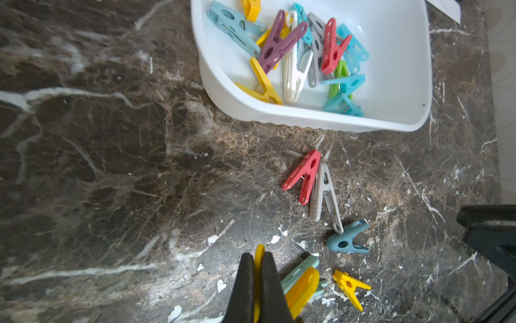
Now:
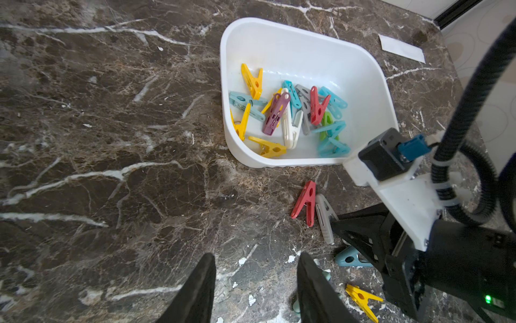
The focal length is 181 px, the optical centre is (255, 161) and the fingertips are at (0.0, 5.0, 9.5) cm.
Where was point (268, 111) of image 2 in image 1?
[269, 41]
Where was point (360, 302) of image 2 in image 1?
[347, 289]
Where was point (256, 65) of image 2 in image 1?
out of view
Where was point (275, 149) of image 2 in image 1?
[270, 98]
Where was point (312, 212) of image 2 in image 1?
[309, 187]
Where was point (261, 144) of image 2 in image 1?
[250, 89]
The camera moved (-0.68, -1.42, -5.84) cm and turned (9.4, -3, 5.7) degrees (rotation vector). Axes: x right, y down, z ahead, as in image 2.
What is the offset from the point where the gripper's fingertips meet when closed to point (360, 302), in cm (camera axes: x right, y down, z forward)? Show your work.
Same point in image 1: (347, 289)
Lens distortion: small, but non-square pixels can throw off triangulation
Depth by eye ≈ 23.1 cm
Right of the camera ≈ 13.5 cm
Down from the camera ≈ 16.9 cm
Offset = (right, down, depth) − fingertips = (13.5, 16.9, 23.1) − (0.0, 5.0, 9.5) = (13.5, 11.9, 13.6) cm
Would the fingertips close on that exact spot? no
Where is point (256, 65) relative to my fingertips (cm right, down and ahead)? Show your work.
Same point in image 1: out of view, so can't triangulate
Depth by eye ≈ 26.3 cm
Right of the camera ≈ 0.2 cm
Down from the camera ≈ -13.0 cm
Offset = (right, down, depth) − fingertips = (0.2, -13.0, 26.3) − (0.0, 5.0, 9.5) = (0.2, -18.0, 16.8) cm
Would the fingertips close on that exact spot? no
